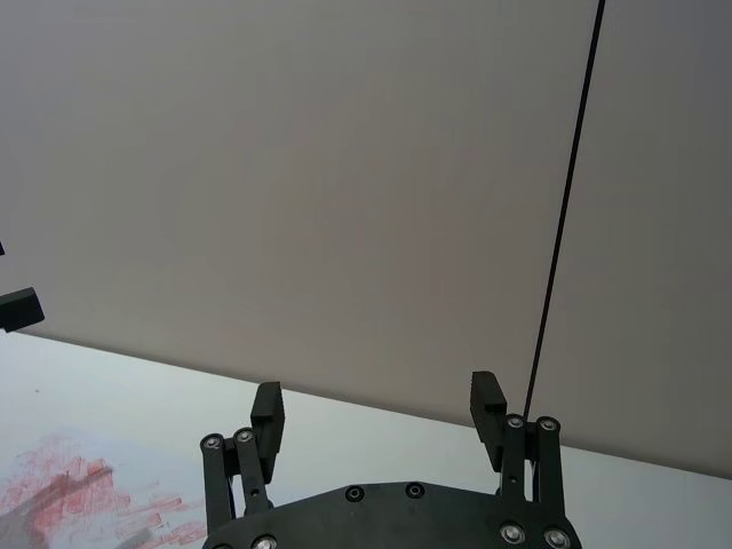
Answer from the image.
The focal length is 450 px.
### From the camera, how far is the point at (375, 88) (centimeters)?
~41.2 cm

### From the camera, how far is the point at (468, 161) (centimeters)?
~40.9 cm

### From the camera, how far is the point at (283, 169) (centimeters)?
~45.7 cm

### From the camera, how far is the point at (122, 452) (centimeters)?
~41.1 cm

### From the camera, how far is the point at (317, 41) (centimeters)?
~41.4 cm

### From the camera, how far is the point at (57, 320) (centimeters)?
~59.0 cm

### The point at (64, 174) — depth (centimeters)?
~52.3 cm

